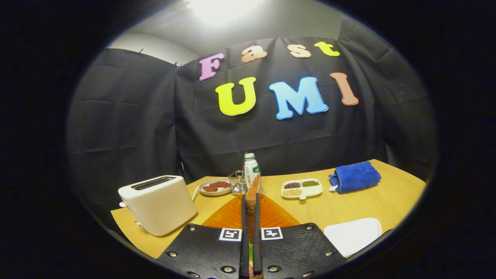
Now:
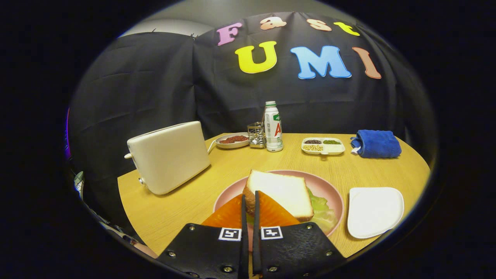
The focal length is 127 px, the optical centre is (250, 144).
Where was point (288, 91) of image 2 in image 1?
[267, 133]
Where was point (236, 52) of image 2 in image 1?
[216, 90]
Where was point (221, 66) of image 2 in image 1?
[202, 106]
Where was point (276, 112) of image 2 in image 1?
[255, 164]
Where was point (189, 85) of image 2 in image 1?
[170, 124]
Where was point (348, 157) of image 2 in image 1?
[326, 196]
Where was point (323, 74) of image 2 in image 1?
[300, 112]
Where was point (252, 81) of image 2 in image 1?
[232, 123]
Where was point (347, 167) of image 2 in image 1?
[324, 207]
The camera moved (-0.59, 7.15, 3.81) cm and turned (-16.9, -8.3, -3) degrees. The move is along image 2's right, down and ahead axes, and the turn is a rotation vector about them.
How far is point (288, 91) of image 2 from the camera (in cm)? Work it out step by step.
In image 1: (267, 133)
Lens distortion: too large to triangulate
Depth ≈ 69.4 cm
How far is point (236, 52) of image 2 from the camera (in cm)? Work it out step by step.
In image 1: (216, 90)
Lens distortion: too large to triangulate
Depth ≈ 72.1 cm
